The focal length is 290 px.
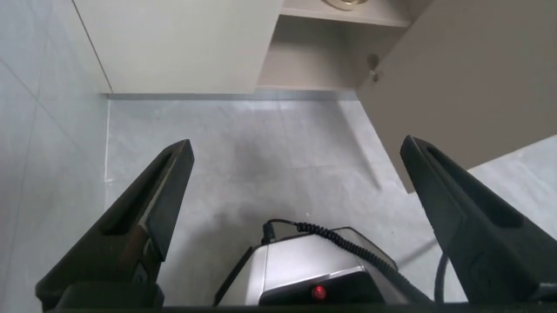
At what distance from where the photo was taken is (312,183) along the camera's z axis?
962 millimetres

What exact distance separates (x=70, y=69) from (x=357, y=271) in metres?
0.742

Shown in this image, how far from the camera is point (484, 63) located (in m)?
0.605

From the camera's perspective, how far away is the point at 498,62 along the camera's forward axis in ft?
1.906

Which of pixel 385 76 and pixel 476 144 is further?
pixel 385 76

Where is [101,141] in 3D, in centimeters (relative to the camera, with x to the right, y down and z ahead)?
(-47.5, -5.4, 77.1)

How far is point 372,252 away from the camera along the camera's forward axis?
0.650m

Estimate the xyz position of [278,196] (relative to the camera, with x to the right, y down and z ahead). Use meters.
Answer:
(0.006, 0.112, 0.913)

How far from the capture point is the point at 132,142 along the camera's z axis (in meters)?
0.843

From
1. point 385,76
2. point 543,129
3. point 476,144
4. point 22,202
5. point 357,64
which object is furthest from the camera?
point 357,64

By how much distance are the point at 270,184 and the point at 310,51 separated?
18.70 inches

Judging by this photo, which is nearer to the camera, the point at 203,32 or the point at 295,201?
the point at 203,32

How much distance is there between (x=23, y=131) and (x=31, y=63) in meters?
0.115

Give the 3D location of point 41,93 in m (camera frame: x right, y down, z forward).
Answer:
(-0.391, -0.113, 0.471)

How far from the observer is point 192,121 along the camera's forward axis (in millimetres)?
923

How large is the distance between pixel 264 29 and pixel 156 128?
455mm

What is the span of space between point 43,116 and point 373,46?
0.853 meters

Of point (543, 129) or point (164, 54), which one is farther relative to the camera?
point (164, 54)

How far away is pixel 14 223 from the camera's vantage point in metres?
0.380

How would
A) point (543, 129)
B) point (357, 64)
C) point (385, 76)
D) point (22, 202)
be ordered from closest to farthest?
1. point (22, 202)
2. point (543, 129)
3. point (385, 76)
4. point (357, 64)

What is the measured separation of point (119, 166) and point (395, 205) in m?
0.913

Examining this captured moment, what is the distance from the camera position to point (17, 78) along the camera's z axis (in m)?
0.409

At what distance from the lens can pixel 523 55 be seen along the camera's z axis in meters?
0.543
